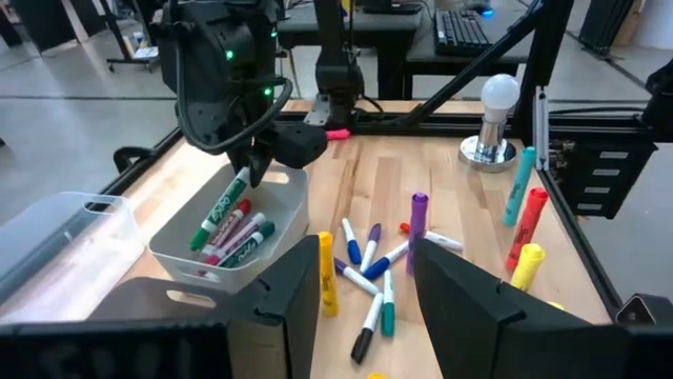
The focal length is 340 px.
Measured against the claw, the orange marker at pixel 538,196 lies right.
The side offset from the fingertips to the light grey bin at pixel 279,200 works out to 11 cm to the left.
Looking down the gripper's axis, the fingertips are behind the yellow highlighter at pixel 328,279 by 20 cm.
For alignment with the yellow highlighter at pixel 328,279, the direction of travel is left.
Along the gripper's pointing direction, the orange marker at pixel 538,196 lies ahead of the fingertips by 23 cm.
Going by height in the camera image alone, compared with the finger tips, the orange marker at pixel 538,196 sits higher.
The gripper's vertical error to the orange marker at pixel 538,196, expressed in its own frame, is 7 cm down.
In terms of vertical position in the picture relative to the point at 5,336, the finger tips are further up.
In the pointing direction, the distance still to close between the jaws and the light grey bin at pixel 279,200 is 40 cm.
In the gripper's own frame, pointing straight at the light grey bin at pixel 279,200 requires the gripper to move down.
